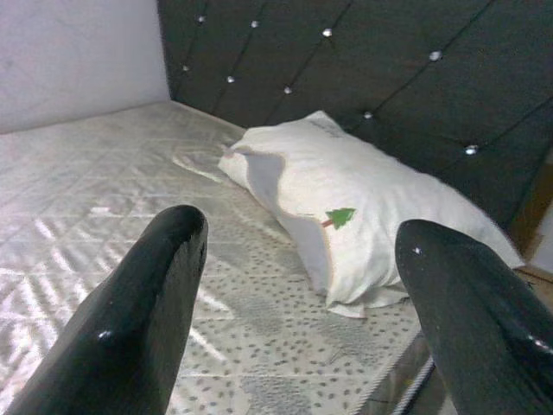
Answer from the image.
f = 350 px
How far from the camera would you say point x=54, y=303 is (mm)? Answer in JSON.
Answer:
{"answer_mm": 554}
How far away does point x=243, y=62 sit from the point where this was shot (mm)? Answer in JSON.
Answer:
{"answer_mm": 1125}
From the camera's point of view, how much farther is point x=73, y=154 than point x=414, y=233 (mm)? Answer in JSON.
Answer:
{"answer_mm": 905}
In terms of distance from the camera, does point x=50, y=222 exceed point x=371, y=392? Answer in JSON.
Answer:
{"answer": true}
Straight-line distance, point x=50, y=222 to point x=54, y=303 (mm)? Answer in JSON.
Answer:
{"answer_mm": 244}
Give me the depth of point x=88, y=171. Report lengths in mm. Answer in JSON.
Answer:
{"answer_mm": 918}
